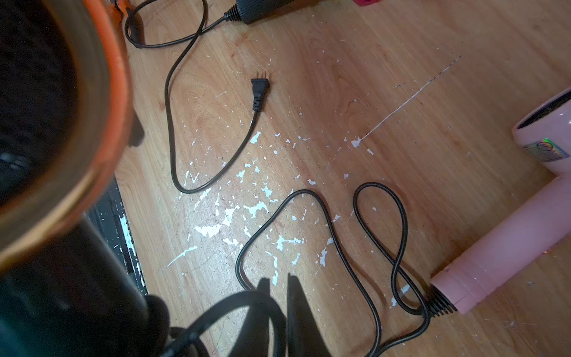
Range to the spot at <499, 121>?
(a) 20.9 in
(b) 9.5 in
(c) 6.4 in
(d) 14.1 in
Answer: b
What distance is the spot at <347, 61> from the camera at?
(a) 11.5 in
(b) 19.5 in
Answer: a
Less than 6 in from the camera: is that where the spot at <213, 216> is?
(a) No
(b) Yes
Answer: a
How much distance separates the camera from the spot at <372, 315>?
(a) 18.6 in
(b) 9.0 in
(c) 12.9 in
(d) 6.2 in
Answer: b
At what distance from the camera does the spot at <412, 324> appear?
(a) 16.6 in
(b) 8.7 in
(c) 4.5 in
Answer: b
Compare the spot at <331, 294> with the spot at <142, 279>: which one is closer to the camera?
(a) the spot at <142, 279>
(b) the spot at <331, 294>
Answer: b
